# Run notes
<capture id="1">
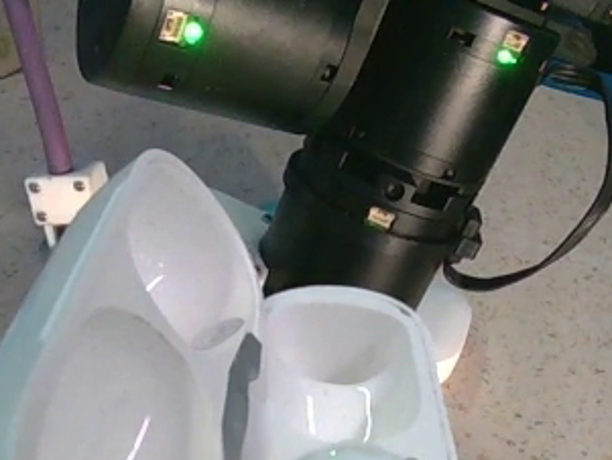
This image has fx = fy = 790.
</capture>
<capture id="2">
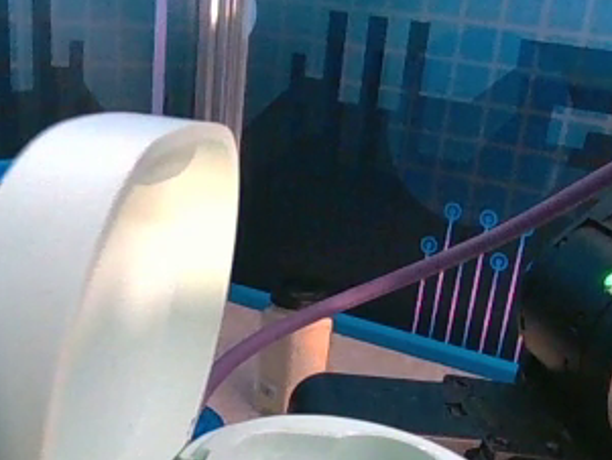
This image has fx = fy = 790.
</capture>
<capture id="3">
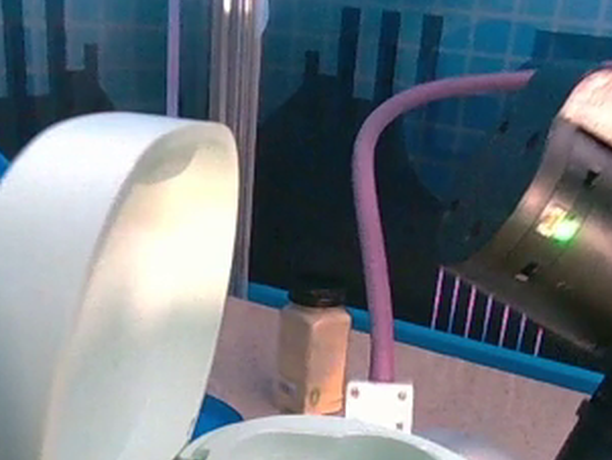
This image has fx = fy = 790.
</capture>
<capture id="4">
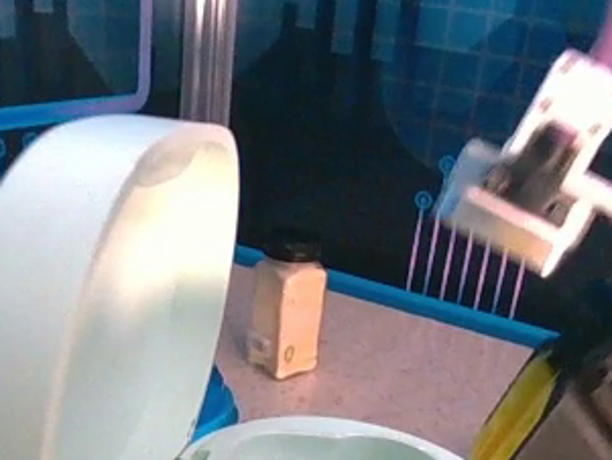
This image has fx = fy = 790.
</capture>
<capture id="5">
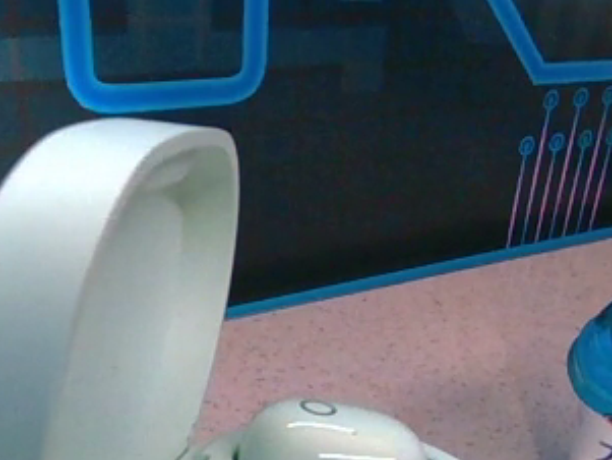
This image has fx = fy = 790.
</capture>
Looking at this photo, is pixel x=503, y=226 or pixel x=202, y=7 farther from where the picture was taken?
From the camera's viewpoint, the farther of pixel x=503, y=226 and pixel x=202, y=7 is pixel x=503, y=226.
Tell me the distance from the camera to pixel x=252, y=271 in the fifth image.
The camera is separated from pixel x=252, y=271 in the fifth image by 602 millimetres.
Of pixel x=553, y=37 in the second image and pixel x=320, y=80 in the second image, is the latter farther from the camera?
Yes
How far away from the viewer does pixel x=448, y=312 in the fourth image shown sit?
The image puts pixel x=448, y=312 in the fourth image shown at a depth of 788 millimetres.
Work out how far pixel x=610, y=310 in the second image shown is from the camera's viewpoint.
From where the picture was taken, pixel x=610, y=310 in the second image shown is about 205 millimetres away.
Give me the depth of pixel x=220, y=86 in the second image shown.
The depth of pixel x=220, y=86 in the second image shown is 861 millimetres.
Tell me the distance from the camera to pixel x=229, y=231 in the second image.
From where the picture was taken, pixel x=229, y=231 in the second image is about 98 millimetres away.
